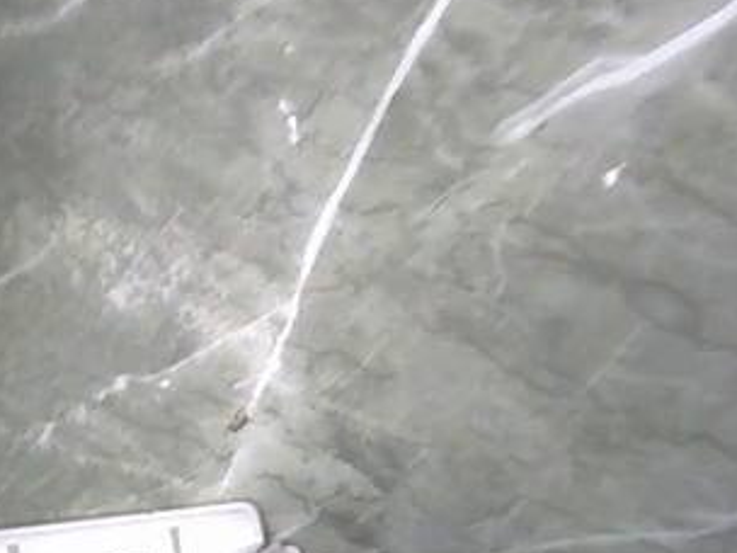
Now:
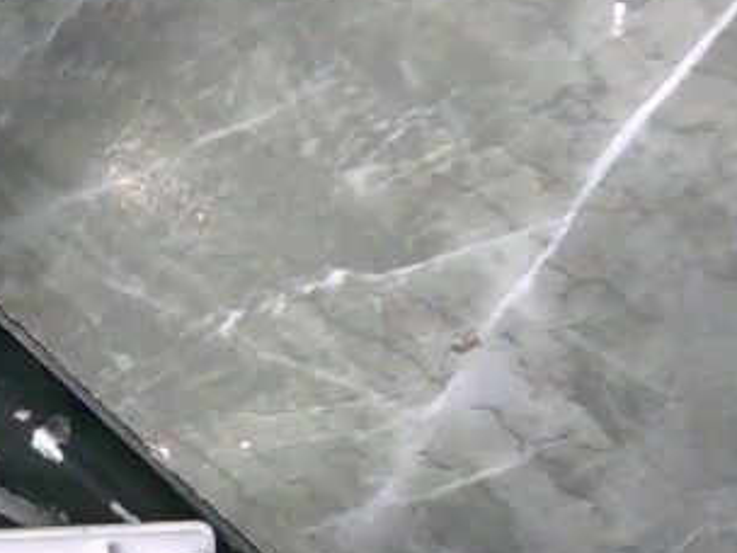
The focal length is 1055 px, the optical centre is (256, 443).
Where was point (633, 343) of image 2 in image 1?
[377, 400]
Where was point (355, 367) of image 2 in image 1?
[154, 457]
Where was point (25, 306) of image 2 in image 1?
out of view
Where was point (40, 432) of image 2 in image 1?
out of view
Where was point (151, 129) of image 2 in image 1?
out of view
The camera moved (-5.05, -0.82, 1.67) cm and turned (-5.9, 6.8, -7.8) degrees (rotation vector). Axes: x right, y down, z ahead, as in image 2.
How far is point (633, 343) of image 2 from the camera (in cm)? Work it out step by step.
In image 1: (377, 400)
Lens distortion: small
Corrected for the turn = (377, 400) rotated by (5.9, -6.8, 7.8) degrees = (264, 300)
Shift in x = 264 - 633 = -369 px
Pixels from centre = 264 - 256 = 8 px
Depth = (focal length × move right - pixels from centre × move ahead) / shift = (1055 × (-5.05) - 8 × 1.67) / (-369) = (-5327.75 - 13.36) / (-369) = -5341.11 / (-369) = 14.5 cm
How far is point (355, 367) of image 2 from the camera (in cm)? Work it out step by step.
In image 1: (154, 457)
Lens distortion: small
Corrected for the turn = (154, 457) rotated by (5.9, -6.8, 7.8) degrees = (32, 325)
Shift in x = 32 - 355 = -323 px
Pixels from centre = 32 - 256 = -224 px
Depth = (focal length × move right - pixels from centre × move ahead) / shift = (1055 × (-5.05) - (-224) × 1.67) / (-323) = (-5327.75 - (-374.08)) / (-323) = -4953.67 / (-323) = 15.3 cm
